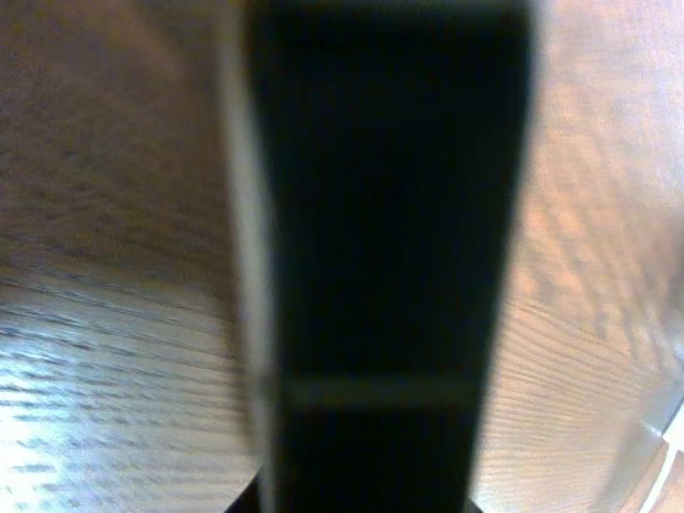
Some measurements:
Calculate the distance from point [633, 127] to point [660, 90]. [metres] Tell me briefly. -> My estimate is 0.02 meters.
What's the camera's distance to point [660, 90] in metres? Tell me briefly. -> About 0.19 meters from the camera.
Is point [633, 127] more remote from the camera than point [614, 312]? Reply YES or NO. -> NO
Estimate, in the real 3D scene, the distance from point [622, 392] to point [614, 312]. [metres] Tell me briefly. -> Best guess: 0.12 meters.
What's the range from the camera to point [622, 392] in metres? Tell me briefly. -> It's about 0.35 meters away.
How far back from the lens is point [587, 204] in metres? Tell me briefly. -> About 0.19 meters.
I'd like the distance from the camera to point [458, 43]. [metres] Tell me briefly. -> It's about 0.12 meters away.
